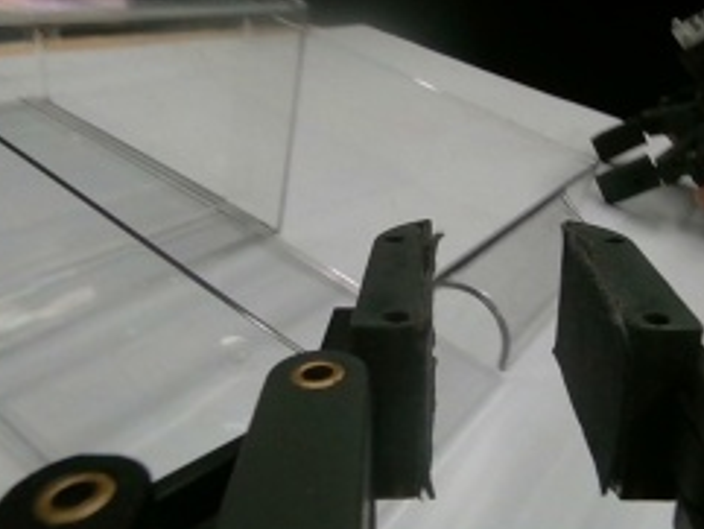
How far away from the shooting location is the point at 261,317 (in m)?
0.264

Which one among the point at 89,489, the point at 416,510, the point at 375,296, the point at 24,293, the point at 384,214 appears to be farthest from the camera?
the point at 384,214

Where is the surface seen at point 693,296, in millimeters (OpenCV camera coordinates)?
(193, 19, 337)

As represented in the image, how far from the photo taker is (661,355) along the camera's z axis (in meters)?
0.071

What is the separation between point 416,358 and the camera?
7.7cm

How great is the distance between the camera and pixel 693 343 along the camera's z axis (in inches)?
2.75

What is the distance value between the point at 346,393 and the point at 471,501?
0.154 m

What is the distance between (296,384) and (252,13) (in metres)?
0.204

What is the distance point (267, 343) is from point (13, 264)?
0.350ft

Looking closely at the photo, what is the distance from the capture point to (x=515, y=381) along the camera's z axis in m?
0.255

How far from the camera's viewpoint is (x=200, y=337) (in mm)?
249

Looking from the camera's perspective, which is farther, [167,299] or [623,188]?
[623,188]

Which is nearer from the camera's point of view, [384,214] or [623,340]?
[623,340]

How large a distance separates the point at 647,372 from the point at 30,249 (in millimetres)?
264

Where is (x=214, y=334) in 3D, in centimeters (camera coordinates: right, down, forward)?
(-5.1, 2.7, 25.2)

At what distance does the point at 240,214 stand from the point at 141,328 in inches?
3.48

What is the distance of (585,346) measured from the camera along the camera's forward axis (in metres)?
0.087

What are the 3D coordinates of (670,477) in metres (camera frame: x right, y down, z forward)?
(0.039, 0.027, 0.075)

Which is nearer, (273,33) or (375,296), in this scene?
(375,296)

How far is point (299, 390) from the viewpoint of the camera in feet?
0.222

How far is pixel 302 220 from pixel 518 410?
0.495 feet

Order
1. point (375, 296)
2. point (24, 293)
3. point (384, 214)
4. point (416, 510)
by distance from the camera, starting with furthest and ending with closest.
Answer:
point (384, 214) → point (24, 293) → point (416, 510) → point (375, 296)

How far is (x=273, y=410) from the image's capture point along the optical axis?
0.212 ft
